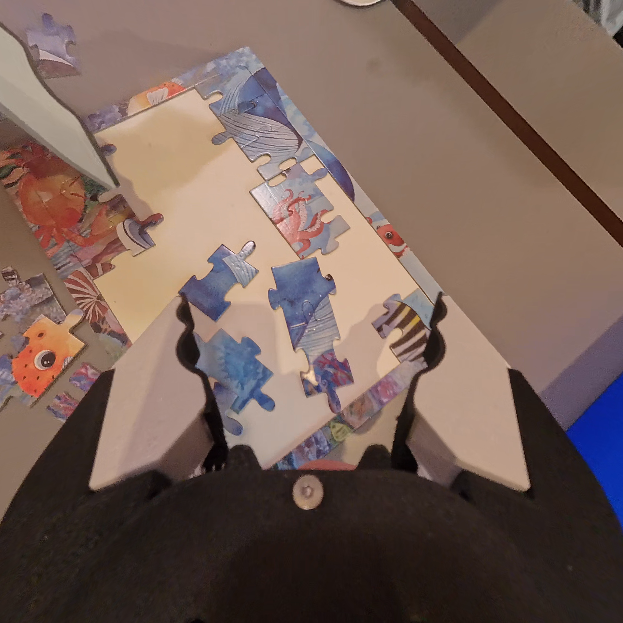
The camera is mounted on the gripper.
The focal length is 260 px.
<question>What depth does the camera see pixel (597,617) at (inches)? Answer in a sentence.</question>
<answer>It's roughly 1.5 in from the lens.</answer>
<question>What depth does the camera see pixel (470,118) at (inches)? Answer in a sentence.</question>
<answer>It's roughly 9.2 in from the lens.</answer>
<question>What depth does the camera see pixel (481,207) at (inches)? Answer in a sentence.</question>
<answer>It's roughly 8.5 in from the lens.</answer>
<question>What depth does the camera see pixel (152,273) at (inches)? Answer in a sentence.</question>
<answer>It's roughly 7.2 in from the lens.</answer>
